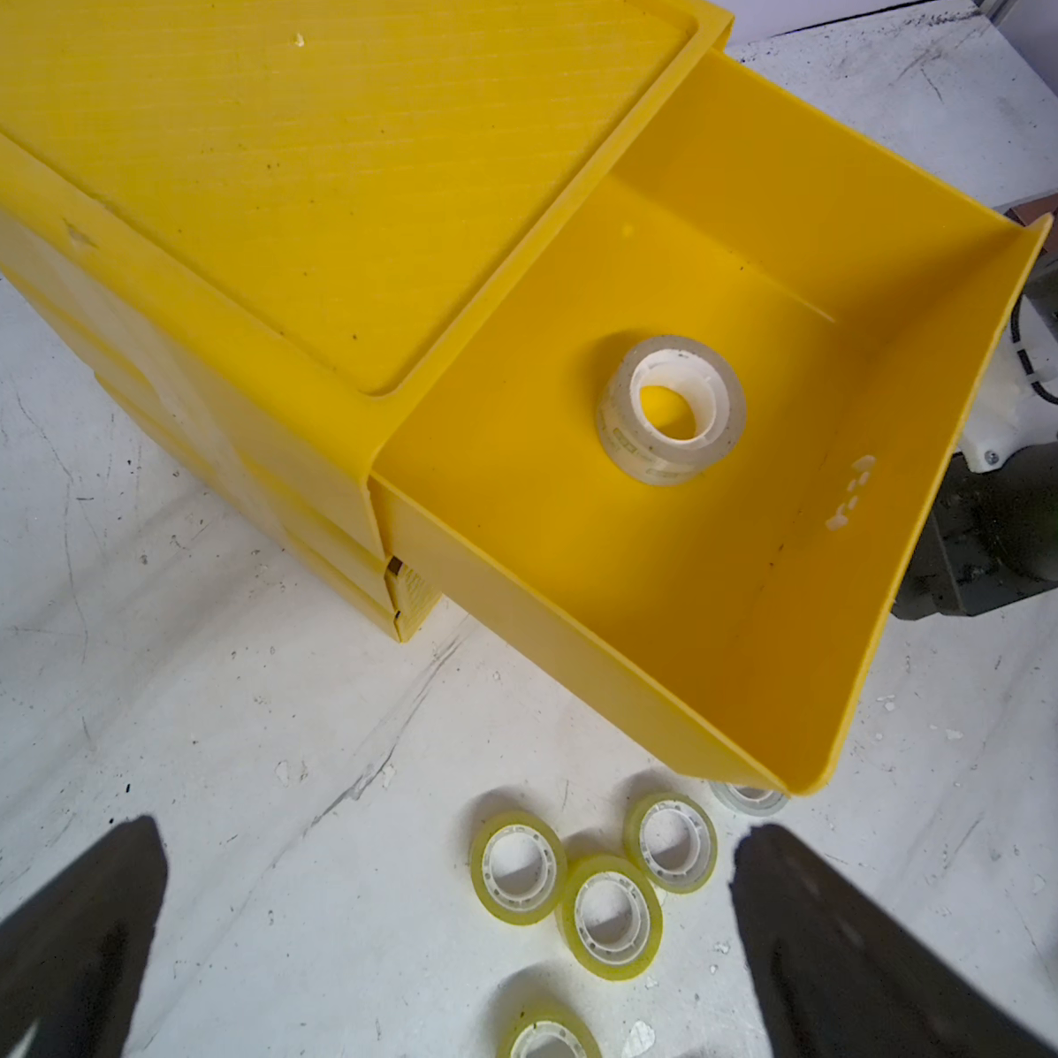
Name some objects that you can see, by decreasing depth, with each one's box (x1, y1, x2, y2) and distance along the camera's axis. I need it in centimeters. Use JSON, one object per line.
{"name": "clear tape roll", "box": [710, 781, 788, 818], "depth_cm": 31.8}
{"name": "small yellow tape roll", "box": [623, 793, 718, 894], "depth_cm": 30.8}
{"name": "small yellow tape roll", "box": [469, 811, 567, 925], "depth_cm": 30.3}
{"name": "small yellow tape roll", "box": [558, 854, 663, 981], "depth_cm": 29.7}
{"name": "clear tape roll", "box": [597, 336, 747, 486], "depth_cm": 20.7}

